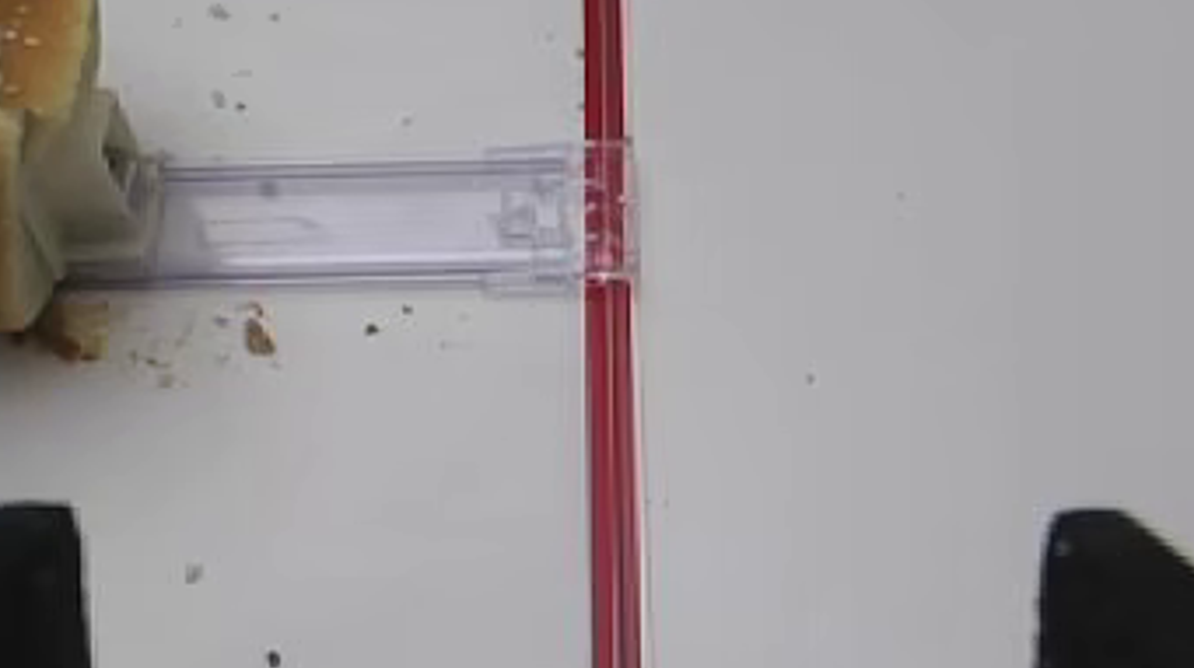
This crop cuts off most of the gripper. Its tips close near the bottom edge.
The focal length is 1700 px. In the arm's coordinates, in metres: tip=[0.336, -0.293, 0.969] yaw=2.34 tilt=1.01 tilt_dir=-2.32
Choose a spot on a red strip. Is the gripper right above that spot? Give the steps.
Red strip: at (614, 508)
Spot straight below the gripper: below the image
Offset right in the image ≈ -0.005 m
Offset up in the image ≈ 0.107 m
Image right, in the arm's axes = (cos(yaw), sin(yaw)) = (cos(2.34), sin(2.34)) = (-0.696, 0.718)
Image up, in the arm's axes = (-sin(yaw), cos(yaw)) = (-0.718, -0.696)
Move = offset right × image right + offset up × image up = -0.005 × (-0.696, 0.718) + 0.107 × (-0.718, -0.696) = (-0.073, -0.078) m
New position = tip + move = (0.336, -0.293) + (-0.073, -0.078) = (0.263, -0.371) m
Length of the move = √((-0.073)² + (-0.078)²) = 0.107 m
Lined up (within 0.02 m)? 0.107 ≥ 0.02, so no
